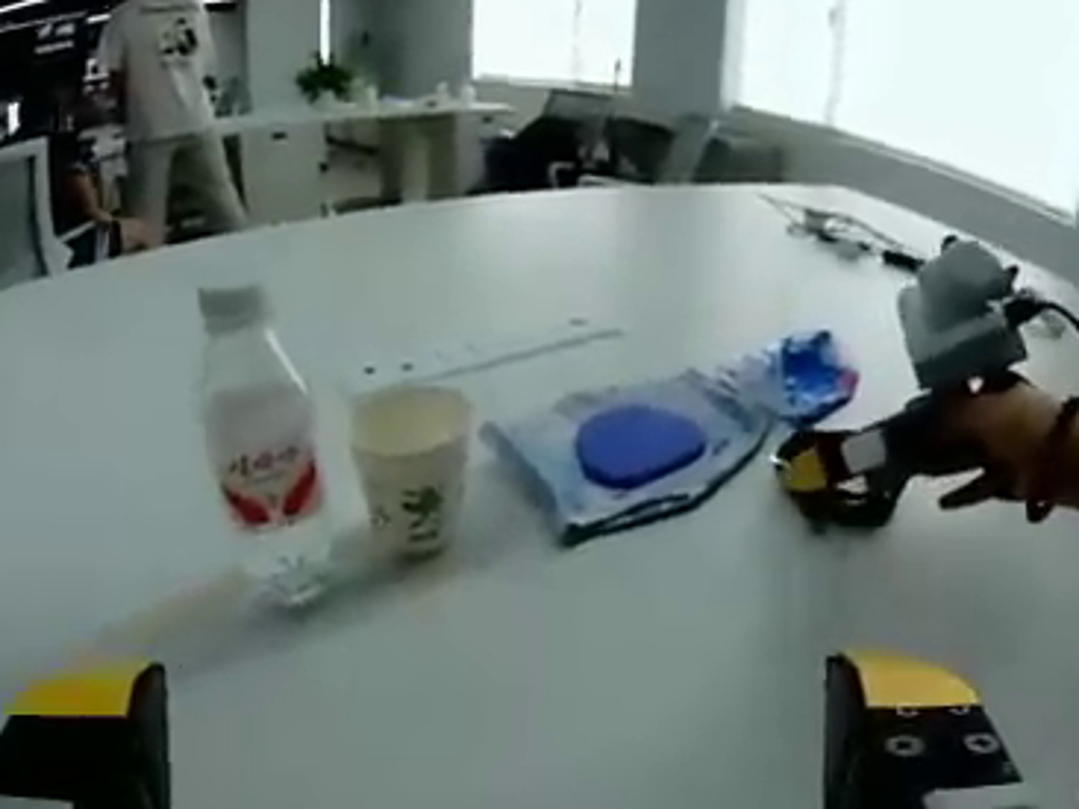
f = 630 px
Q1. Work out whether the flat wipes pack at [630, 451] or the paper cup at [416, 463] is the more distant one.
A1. the flat wipes pack

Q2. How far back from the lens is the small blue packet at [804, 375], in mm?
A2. 528 millimetres

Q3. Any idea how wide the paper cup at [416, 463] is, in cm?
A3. 5.6 centimetres

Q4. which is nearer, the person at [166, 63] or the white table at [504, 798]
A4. the white table

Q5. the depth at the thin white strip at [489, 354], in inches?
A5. 22.8 inches

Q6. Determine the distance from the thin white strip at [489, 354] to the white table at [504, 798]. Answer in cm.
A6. 41.1 centimetres

